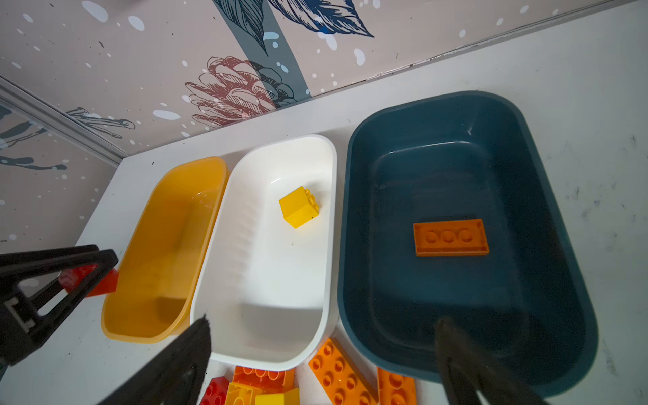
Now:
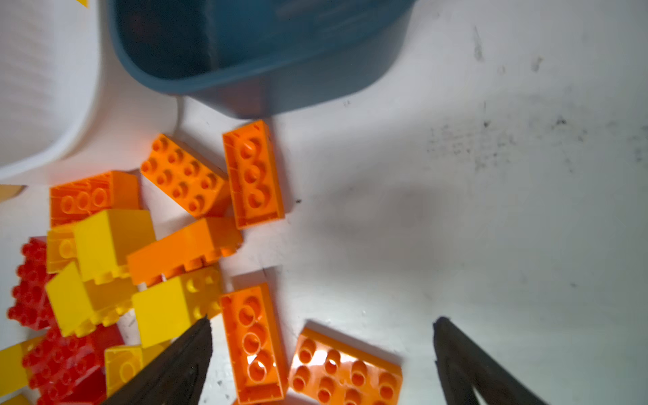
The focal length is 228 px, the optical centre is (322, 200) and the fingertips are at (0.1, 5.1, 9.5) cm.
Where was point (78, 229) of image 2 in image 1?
[259, 397]
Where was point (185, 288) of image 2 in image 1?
out of view
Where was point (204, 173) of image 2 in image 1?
[361, 389]
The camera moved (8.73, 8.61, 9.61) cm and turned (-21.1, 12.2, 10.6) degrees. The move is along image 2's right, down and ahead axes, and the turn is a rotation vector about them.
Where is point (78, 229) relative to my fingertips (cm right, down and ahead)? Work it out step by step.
Match in image 1: (259, 397)
Lens distortion: small
Without the rotation = (259, 397) rotated by (21.1, -12.2, -10.6) degrees = (248, 299)
Parallax in x = 248 - 78 = 170 px
Pixels from centre = 248 - 322 = -74 px
Depth = (focal length * move right - pixels from centre * move ahead) / parallax = (228 * 8.73 - (-74) * 9.61) / 170 = (1990.44 - (-711.14)) / 170 = 2701.58 / 170 = 15.9 cm
Right of the camera = (x - centre x) * depth / focal length = (78 - 322) * 15.9 / 228 = -17.0 cm
Down from the camera = (y - centre y) * depth / focal length = (229 - 200) * 15.9 / 228 = 2.0 cm
Offset = (right, down, depth) - fingertips = (-17.0, 2.0, 15.9) - (0.1, 5.1, 9.5) = (-17.1, -3.1, 6.4) cm
Would the fingertips close on that exact spot? no
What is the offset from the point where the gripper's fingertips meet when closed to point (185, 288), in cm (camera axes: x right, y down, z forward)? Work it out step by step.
Match in image 1: out of view, so can't triangulate
Estimated depth ≈ 14.0 cm
Right of the camera ≈ -8.4 cm
Down from the camera ≈ 5.1 cm
Offset = (right, down, depth) - fingertips = (-8.4, 5.1, 14.0) - (0.1, 5.1, 9.5) = (-8.5, 0.0, 4.5) cm
Would the fingertips close on that exact spot? no
